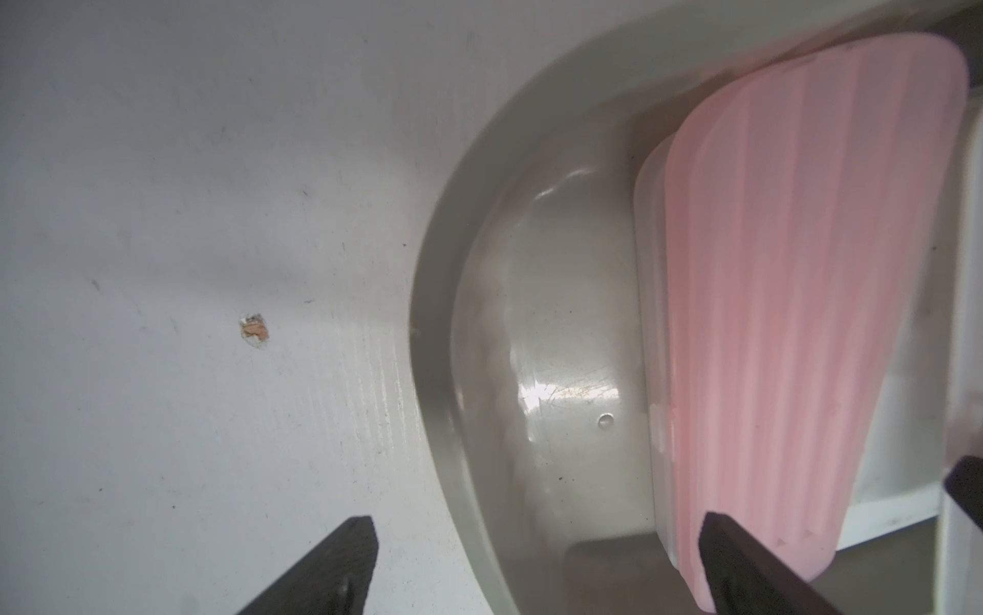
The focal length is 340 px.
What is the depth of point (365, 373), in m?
0.144
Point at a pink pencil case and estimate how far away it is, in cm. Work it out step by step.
Location: (786, 319)
Edges: (686, 580), (826, 49)
Span in the image = √((826 − 686)² + (580 − 49)²) = 549 px
Physical span ≈ 20.5 cm
Depth = focal length × physical span ÷ span in the image = 340 × 20.5 ÷ 549 = 12.7 cm
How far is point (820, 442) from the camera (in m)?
0.142
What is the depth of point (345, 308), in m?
0.133
